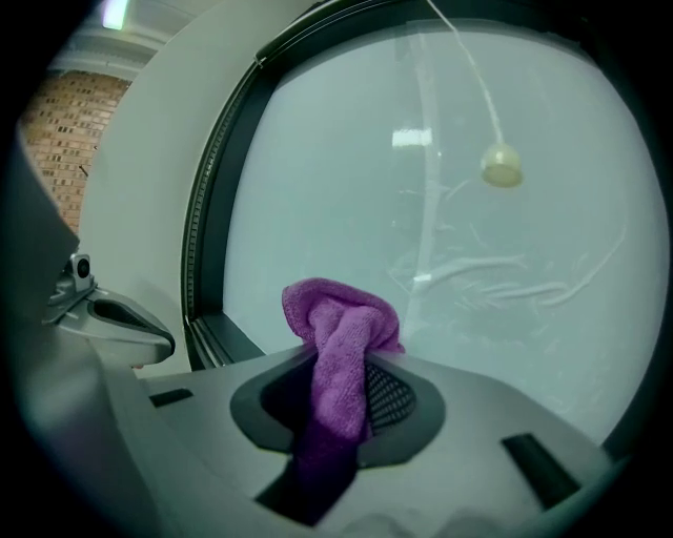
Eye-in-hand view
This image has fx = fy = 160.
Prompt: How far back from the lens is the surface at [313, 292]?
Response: 115 mm

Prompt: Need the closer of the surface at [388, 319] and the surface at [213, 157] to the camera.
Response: the surface at [388, 319]

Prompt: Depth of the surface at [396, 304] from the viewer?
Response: 138 mm

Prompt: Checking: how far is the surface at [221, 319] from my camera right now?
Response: 315 mm

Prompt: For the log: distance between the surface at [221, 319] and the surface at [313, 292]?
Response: 344 mm

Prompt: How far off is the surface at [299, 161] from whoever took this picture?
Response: 213 mm

